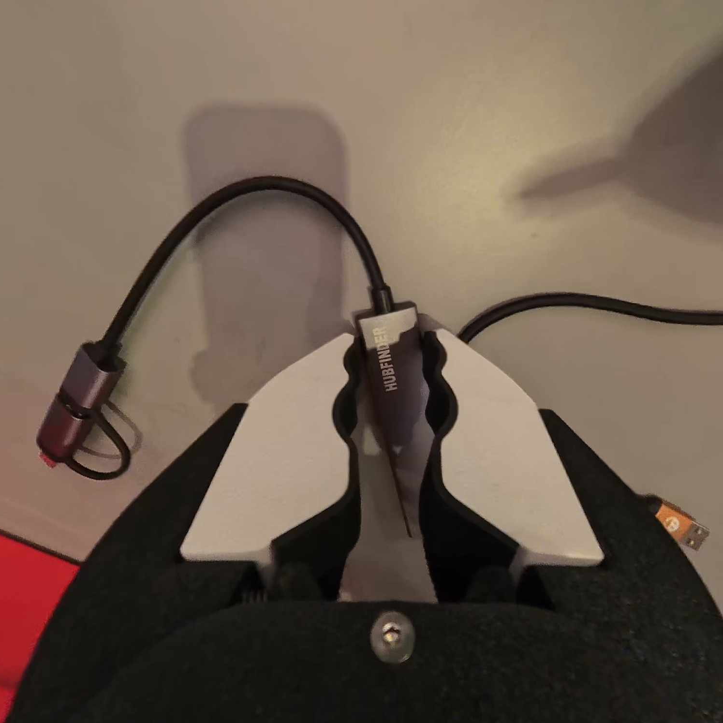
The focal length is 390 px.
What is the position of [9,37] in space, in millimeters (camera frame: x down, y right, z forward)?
(-90, -96, 119)

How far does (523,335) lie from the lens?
0.142 m

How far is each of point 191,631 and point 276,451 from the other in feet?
0.116

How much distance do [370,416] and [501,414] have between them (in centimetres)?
7.7

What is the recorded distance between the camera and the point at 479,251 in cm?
13.1

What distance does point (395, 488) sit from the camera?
0.174 meters

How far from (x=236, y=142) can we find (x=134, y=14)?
1.51 inches

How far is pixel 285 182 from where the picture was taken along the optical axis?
12.3cm

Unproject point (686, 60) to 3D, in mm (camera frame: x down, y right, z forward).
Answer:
(-88, 96, 105)

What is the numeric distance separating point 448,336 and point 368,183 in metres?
0.056

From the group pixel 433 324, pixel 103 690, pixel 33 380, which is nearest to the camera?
pixel 103 690

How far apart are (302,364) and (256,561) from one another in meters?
0.056

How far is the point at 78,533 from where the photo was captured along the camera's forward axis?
0.636 ft

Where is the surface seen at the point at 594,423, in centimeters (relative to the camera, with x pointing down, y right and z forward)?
(2.6, 9.9, 15.4)

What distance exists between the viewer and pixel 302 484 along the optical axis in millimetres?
75

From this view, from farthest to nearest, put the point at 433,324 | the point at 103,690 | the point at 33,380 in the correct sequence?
the point at 33,380 > the point at 433,324 > the point at 103,690

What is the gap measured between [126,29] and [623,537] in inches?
6.75

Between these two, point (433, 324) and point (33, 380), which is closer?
point (433, 324)

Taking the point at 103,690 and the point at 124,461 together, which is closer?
the point at 103,690

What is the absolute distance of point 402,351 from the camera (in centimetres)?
13.8

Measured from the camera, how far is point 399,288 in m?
0.138

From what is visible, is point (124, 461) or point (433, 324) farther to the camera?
point (124, 461)

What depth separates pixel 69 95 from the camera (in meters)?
0.123
